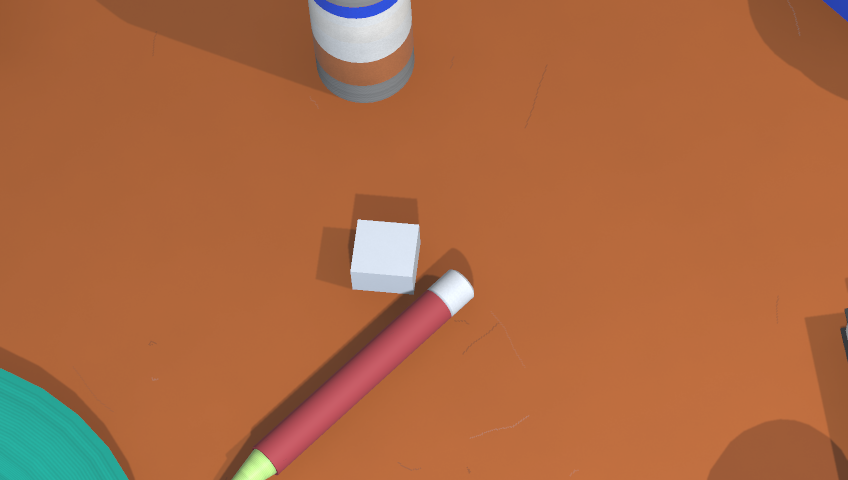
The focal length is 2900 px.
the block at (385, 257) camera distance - 1.25 m
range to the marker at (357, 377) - 1.23 m
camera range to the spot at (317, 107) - 1.31 m
